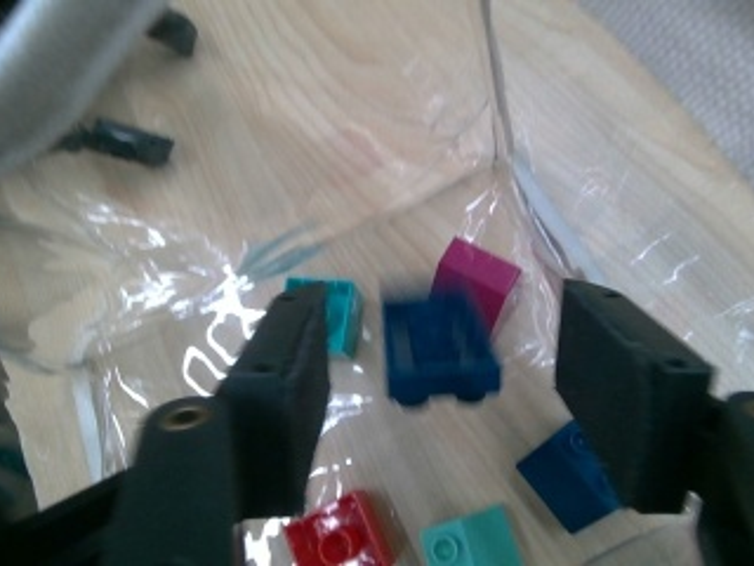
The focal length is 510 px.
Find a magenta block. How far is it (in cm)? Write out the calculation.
Position in the image: (474, 272)
Opposite edges: (439, 267), (505, 298)
Apparent size = sqrt((505 - 439)^2 + (298 - 267)^2) = 73 px
Real size: about 3.0 cm
Depth = focal length * real size / apparent size = 510 * 3.0 / 73 = 21.0 cm
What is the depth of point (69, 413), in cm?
25.0
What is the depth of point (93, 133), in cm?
26.3
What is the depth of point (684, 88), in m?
0.104
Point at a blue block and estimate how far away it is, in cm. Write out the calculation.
Position in the image: (561, 465)
Opposite edges: (546, 442), (591, 522)
Apparent size = sqrt((591 - 546)^2 + (522 - 442)^2) = 92 px
Real size: about 3.1 cm
Depth = focal length * real size / apparent size = 510 * 3.1 / 92 = 17.2 cm
